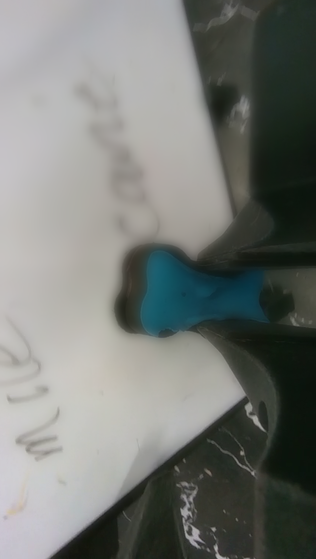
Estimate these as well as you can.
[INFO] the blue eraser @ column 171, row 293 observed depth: 12.2 cm
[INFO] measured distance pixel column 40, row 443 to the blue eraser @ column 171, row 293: 7.5 cm
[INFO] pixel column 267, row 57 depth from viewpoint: 3.3 cm
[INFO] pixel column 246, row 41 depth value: 23.3 cm
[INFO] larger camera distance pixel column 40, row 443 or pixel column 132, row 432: Pixel column 132, row 432
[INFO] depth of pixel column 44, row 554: 12.8 cm
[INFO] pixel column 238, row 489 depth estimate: 27.9 cm
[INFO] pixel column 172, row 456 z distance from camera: 17.2 cm
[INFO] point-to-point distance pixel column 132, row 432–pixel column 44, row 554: 5.5 cm
